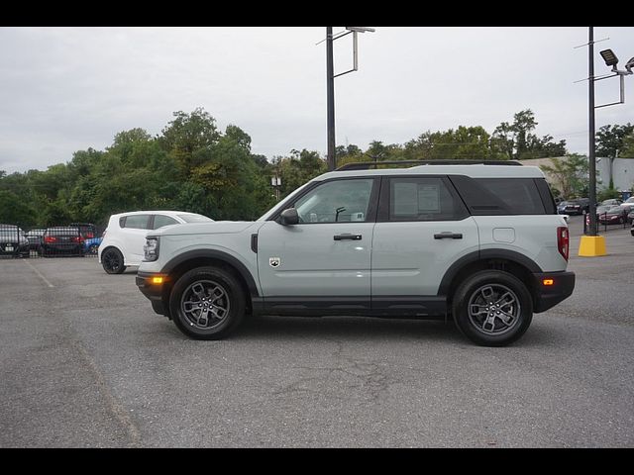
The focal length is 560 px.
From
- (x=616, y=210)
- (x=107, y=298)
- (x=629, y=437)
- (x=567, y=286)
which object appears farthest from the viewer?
(x=616, y=210)

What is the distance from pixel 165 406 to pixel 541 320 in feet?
17.3

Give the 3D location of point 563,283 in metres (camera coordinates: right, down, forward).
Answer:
(2.62, 0.49, 5.98)

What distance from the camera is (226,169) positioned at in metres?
52.8

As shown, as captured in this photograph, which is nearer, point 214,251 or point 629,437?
point 629,437

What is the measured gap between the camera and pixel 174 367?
5.25 metres

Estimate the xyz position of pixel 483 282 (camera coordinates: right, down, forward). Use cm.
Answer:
(177, 48, 596)

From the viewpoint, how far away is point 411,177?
6.28 metres

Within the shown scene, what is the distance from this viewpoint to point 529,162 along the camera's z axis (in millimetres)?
69938

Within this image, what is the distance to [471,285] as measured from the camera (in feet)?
19.5

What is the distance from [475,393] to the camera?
446 centimetres

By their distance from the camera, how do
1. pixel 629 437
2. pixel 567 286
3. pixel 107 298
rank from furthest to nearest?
pixel 107 298, pixel 567 286, pixel 629 437

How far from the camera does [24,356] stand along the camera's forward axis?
5.66 metres

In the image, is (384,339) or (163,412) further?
(384,339)

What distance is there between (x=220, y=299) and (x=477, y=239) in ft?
9.48

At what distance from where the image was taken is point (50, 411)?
4098 millimetres

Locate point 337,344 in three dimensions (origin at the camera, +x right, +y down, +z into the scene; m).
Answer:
(0.22, 1.18, 6.15)

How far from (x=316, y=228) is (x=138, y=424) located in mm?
2954

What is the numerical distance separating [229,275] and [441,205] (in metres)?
2.47

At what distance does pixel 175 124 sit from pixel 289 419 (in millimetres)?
54263

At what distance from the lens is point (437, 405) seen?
4.19m

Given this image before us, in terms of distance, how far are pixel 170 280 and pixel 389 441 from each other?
365cm
